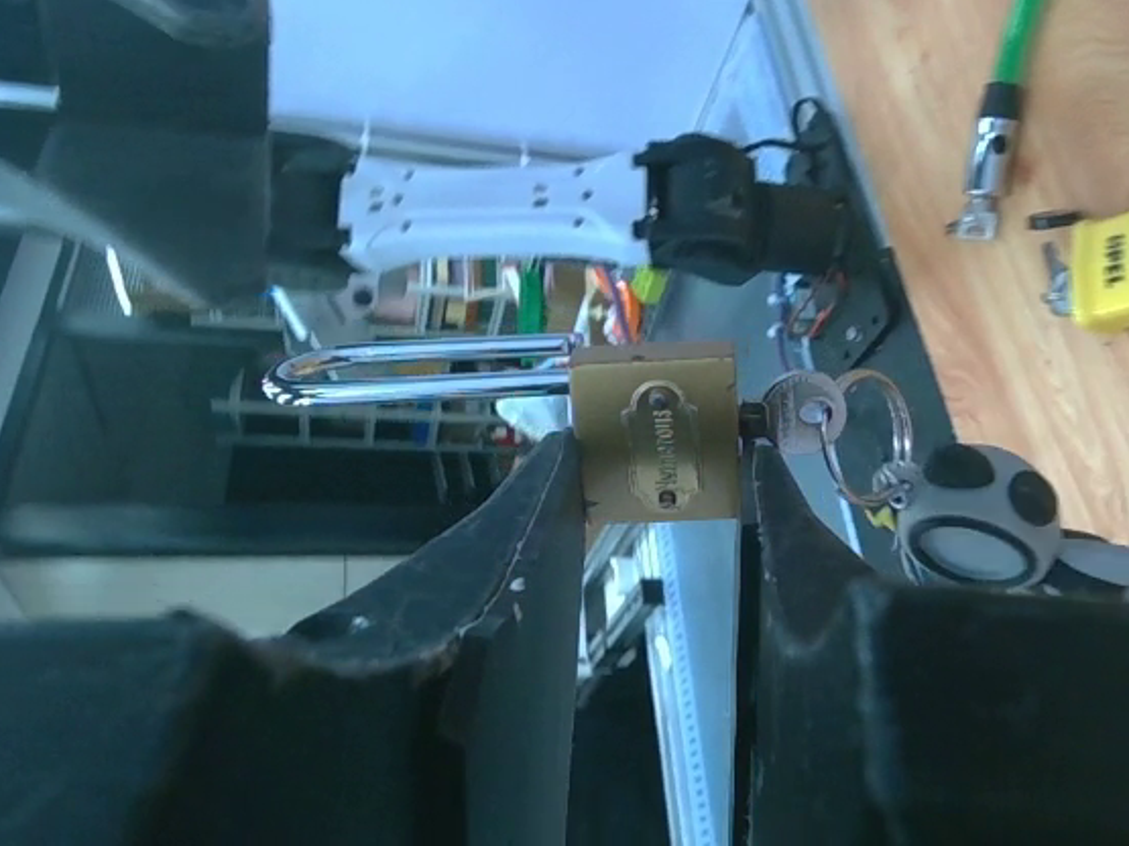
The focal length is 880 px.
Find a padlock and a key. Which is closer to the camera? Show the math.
Padlock: pixel (1127, 281), depth ≈ 35.0 cm
Key: pixel (804, 397), depth ≈ 14.8 cm
Depths: 14.8 < 35.0
Closer to the camera: key
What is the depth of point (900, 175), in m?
0.56
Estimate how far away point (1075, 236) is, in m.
0.38
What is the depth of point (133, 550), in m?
3.85
